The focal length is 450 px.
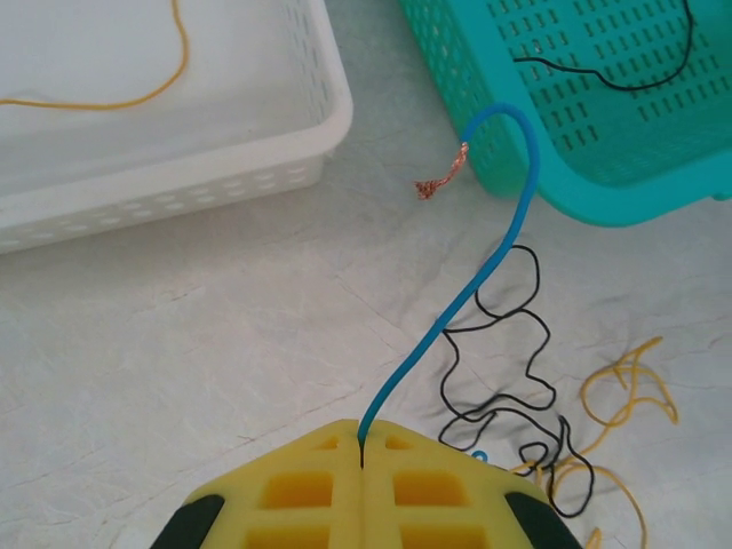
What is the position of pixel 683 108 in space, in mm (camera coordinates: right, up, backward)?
(197, 102, -270)

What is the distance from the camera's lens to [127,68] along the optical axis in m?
0.236

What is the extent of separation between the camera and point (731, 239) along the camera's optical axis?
0.266 metres

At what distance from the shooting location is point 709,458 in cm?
24.7

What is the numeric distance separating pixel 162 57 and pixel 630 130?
0.885ft

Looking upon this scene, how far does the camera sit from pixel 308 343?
0.231 meters

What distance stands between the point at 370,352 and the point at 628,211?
0.136 meters

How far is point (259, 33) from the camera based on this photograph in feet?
0.809

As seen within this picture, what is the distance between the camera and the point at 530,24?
10.46 inches

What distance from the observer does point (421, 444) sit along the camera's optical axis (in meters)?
0.078

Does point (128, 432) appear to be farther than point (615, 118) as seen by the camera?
No

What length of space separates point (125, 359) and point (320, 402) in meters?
0.099

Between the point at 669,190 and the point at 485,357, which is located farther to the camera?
the point at 485,357

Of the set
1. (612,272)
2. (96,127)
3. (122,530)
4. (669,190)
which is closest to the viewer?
(669,190)

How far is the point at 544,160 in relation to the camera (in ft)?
0.469

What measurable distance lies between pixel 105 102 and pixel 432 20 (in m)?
0.171

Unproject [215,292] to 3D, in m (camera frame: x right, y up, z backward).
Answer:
(-0.073, -0.008, -0.229)

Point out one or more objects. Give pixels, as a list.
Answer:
- blue cable (458, 297)
